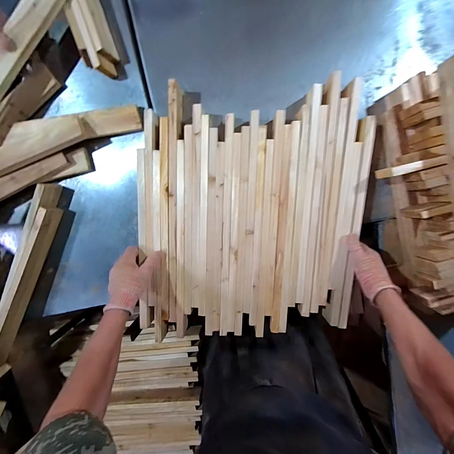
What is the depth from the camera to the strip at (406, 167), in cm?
48.1
